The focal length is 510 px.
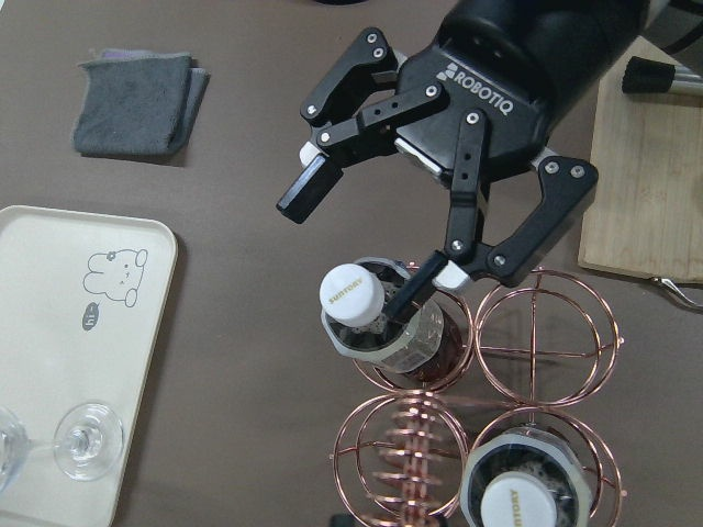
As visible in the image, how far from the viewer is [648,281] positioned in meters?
0.450

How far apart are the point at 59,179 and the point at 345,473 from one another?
0.434 metres

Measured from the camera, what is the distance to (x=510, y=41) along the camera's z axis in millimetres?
204

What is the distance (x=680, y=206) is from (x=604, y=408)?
19.2 cm

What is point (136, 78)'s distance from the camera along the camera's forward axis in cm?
56.9

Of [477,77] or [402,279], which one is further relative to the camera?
[402,279]

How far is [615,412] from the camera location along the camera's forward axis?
0.427 meters

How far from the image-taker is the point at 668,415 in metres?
0.421

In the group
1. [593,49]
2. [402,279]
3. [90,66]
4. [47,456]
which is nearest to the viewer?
[593,49]

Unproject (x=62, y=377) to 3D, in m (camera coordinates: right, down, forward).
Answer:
(-0.283, 0.108, 0.499)

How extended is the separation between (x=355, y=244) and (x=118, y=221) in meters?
0.250

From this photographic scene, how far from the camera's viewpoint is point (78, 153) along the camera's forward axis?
56.5cm

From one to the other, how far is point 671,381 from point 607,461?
87mm

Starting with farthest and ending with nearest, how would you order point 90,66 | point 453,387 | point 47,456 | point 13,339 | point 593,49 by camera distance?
point 90,66, point 13,339, point 47,456, point 453,387, point 593,49

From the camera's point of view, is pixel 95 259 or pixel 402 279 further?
pixel 95 259

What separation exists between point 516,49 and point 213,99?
427 millimetres

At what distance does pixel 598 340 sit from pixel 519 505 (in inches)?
8.88

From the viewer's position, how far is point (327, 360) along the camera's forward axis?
470mm

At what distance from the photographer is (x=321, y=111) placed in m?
0.243

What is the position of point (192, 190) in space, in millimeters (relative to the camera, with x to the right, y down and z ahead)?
(-166, -80, 534)

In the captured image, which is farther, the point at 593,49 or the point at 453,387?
the point at 453,387

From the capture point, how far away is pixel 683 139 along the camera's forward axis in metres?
0.469

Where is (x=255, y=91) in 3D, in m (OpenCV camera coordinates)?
(-0.105, -0.190, 0.555)
